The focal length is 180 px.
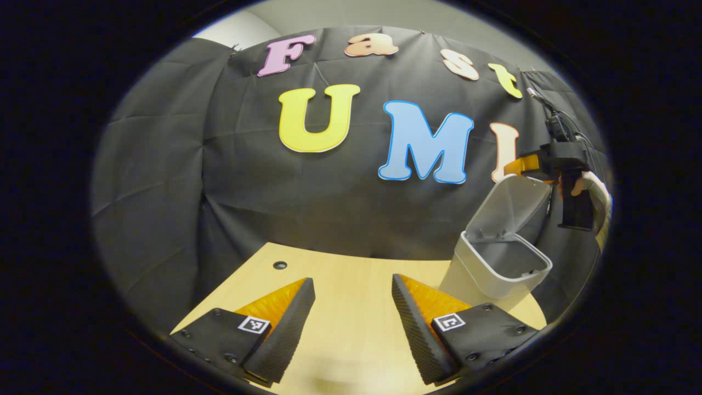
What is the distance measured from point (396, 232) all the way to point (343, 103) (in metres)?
0.598

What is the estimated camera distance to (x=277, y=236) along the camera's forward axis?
72.7cm

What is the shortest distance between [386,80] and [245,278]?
3.272 ft

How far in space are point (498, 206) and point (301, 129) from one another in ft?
2.260

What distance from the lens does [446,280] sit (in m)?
0.369

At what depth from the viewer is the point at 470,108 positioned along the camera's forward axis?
1.648ft

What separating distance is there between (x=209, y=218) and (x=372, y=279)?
909mm

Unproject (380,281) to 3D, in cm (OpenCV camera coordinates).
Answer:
(11.0, 35.0, 58.9)

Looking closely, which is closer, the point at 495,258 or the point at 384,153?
the point at 495,258

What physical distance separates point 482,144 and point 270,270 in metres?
1.019

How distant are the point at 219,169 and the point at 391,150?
790mm

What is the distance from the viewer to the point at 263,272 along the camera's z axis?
55.9 cm

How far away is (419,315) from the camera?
0.078m

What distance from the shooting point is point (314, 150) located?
60.6cm

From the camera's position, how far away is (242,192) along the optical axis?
681 mm

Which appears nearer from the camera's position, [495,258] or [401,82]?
[495,258]

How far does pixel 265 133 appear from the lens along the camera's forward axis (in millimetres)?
605

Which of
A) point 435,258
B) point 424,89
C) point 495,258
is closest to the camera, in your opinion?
point 495,258

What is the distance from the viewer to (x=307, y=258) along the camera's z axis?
27.42 inches

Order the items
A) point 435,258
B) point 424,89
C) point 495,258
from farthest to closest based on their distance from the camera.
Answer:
point 435,258, point 424,89, point 495,258

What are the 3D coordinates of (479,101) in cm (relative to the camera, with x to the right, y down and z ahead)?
(55.2, -48.4, 48.3)

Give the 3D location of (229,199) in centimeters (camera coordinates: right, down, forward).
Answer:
(-58.7, -0.3, 69.7)
